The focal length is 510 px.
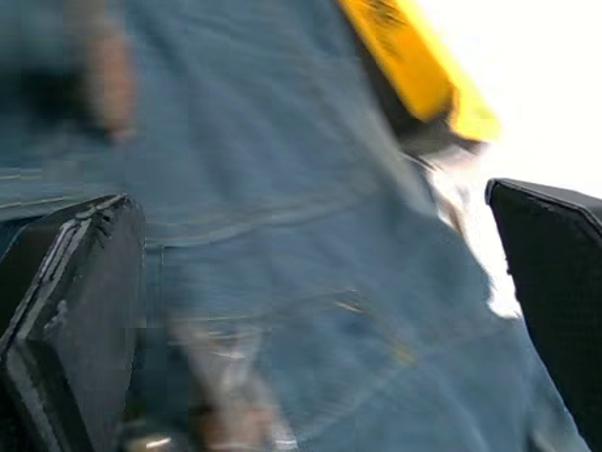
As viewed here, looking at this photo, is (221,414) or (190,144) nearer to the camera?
(221,414)

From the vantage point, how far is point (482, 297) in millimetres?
328

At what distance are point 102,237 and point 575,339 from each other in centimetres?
7.1

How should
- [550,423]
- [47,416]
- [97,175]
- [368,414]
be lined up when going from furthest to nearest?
[550,423] > [368,414] > [97,175] > [47,416]

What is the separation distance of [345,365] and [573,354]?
0.128m

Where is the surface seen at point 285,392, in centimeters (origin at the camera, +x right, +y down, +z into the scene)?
(-0.5, 5.2, 16.3)

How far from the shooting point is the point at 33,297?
61 mm

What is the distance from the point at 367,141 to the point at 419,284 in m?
0.104

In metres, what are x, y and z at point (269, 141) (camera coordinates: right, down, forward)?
(-0.017, -0.045, 0.271)

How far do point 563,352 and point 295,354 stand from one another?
0.110m

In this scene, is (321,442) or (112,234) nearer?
(112,234)

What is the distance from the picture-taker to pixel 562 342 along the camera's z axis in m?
0.081

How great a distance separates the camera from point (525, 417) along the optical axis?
30.5cm

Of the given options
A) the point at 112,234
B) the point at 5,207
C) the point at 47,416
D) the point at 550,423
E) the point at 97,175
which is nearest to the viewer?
the point at 47,416

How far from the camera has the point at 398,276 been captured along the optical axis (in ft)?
0.960

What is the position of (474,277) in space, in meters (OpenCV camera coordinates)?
(0.108, 0.032, 0.328)

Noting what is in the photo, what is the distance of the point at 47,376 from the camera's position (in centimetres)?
5.9

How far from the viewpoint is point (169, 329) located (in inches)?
5.41

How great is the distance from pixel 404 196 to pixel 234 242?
164 millimetres

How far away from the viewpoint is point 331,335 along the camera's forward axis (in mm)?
204

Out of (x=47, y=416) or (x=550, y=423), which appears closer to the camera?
(x=47, y=416)

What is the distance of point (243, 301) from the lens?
0.176m

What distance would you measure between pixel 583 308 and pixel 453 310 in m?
0.237
